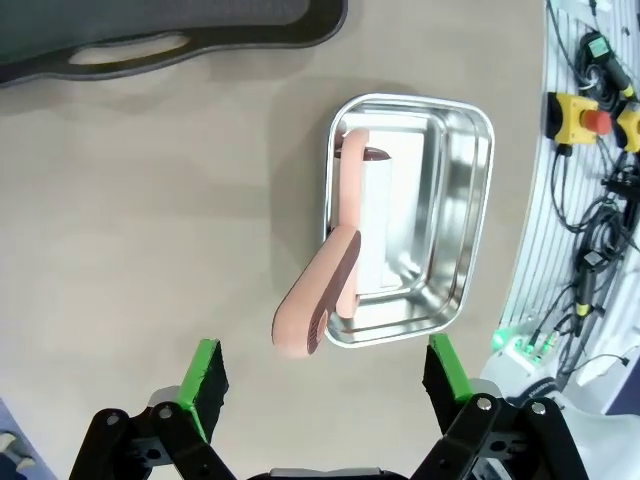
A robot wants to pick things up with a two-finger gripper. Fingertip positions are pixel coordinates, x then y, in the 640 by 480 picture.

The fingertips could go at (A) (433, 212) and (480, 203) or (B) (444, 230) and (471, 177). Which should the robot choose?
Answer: A

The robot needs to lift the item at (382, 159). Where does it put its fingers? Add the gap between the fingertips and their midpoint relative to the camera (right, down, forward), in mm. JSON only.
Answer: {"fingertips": [[427, 137], [433, 68]], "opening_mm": 52, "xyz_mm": [82, -105, 244]}

